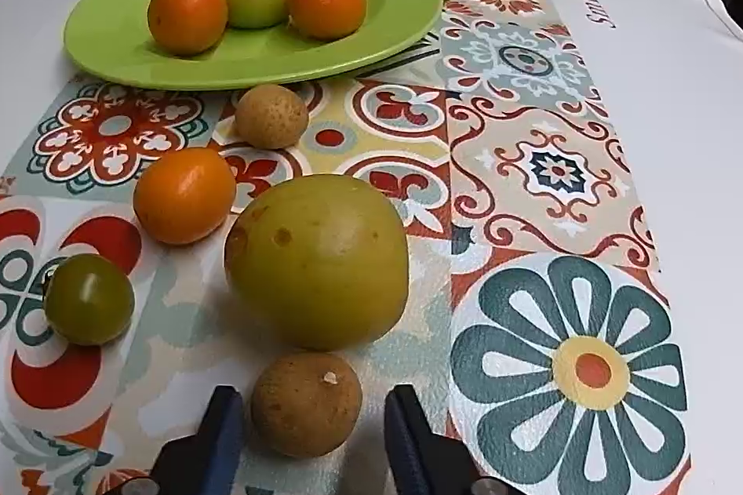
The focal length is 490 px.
Q1. Towing the round brown fruit near x=273, y=116 and the kiwi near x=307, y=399 away from the lens together, is the kiwi the trailing one?
Options: yes | no
A1. yes

Q2. If the kiwi were moved to exactly where the round brown fruit near x=273, y=116 is, would it look bigger in the photo?
Options: no | yes
A2. no

